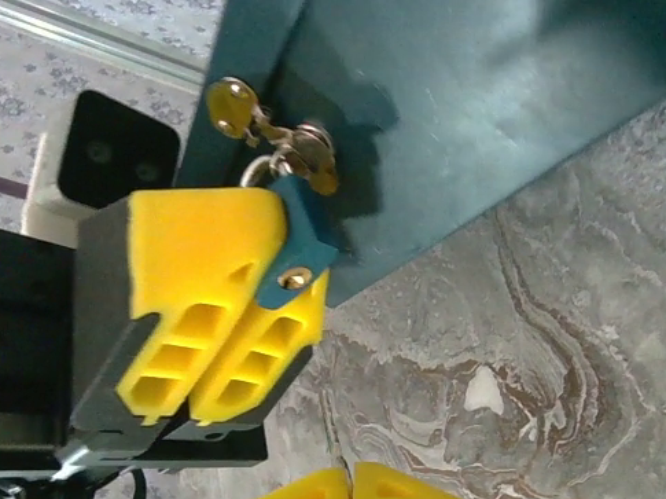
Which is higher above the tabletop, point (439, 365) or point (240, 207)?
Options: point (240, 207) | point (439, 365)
point (240, 207)

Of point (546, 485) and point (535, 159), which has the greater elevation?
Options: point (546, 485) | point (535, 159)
point (535, 159)

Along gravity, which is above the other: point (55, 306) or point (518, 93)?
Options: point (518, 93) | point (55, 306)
point (55, 306)

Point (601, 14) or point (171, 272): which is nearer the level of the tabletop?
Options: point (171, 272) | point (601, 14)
point (601, 14)

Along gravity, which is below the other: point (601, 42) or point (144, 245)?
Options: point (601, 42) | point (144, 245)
point (601, 42)

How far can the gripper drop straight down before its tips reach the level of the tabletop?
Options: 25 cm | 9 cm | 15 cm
9 cm

